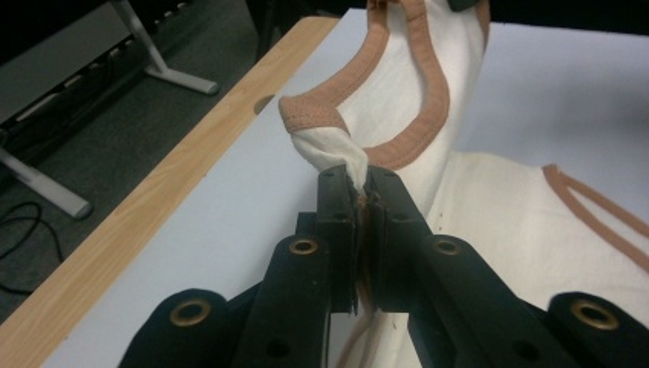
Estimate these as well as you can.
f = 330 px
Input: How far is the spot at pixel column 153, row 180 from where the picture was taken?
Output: 43.2 cm.
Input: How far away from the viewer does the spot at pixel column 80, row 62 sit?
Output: 147.0 cm.
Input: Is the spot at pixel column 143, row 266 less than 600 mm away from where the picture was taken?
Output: Yes.
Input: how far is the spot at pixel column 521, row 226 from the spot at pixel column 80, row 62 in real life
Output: 182.3 cm.
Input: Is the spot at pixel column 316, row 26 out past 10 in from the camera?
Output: Yes.
